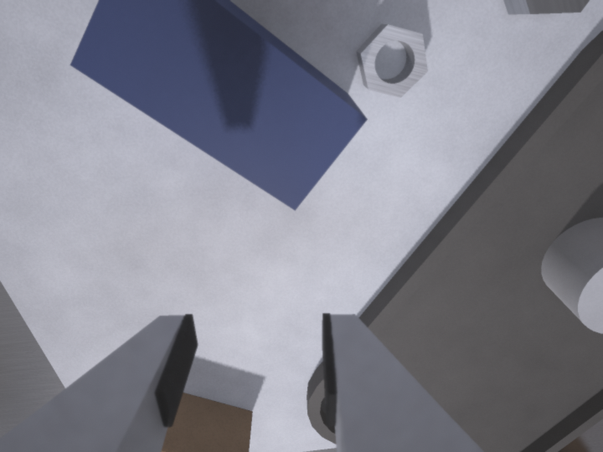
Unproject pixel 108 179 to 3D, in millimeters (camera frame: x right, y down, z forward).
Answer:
(-73, -17, 152)

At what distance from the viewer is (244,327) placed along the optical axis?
0.612 feet

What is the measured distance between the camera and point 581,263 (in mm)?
150

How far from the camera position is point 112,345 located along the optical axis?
7.45 inches

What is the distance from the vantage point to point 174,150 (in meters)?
0.147

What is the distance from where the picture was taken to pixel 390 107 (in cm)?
14.2

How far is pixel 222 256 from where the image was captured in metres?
0.168

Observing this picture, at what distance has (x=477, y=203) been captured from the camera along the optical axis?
14.8 centimetres

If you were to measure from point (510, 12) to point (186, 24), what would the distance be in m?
0.101

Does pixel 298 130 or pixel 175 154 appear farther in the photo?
pixel 175 154

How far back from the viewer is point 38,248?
16.4 centimetres

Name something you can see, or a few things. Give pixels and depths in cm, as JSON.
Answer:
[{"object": "tray", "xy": [497, 288], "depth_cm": 17.6}, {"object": "nut", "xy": [411, 64], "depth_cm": 12.9}, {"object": "block", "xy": [223, 88], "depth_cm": 10.0}]

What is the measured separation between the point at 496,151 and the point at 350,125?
7.5 centimetres

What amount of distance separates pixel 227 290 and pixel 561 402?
18.4cm

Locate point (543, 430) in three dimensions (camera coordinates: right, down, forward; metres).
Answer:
(0.133, 0.113, 0.222)

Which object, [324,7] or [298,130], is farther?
[324,7]

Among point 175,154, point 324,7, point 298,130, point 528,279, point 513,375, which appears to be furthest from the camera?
point 513,375

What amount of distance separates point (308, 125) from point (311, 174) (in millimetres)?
14
